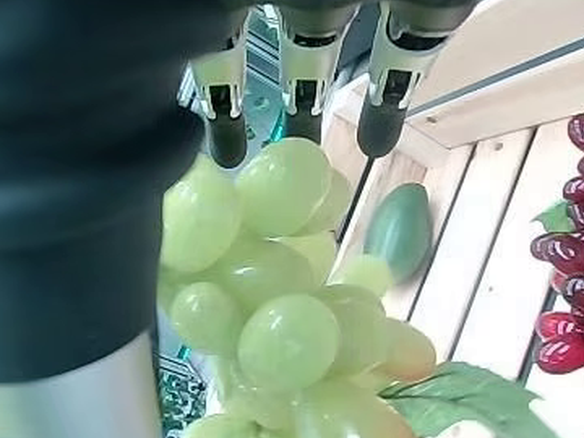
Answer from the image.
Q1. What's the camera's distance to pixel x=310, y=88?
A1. about 16.6 cm

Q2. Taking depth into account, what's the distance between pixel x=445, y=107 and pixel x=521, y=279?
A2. about 15.8 cm

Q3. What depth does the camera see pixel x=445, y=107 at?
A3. about 44.5 cm

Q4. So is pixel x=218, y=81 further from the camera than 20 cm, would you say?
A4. no

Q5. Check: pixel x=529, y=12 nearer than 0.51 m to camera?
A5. yes

